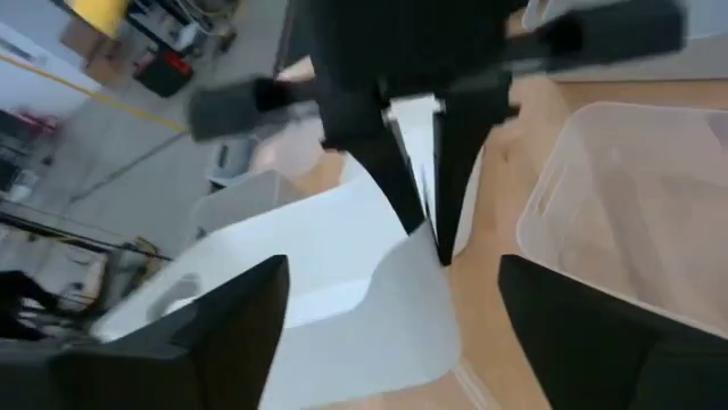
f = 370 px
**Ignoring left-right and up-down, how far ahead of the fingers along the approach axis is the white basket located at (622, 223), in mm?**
195

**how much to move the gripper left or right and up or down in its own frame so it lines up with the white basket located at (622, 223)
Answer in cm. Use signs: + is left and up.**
[-20.9, -6.3]

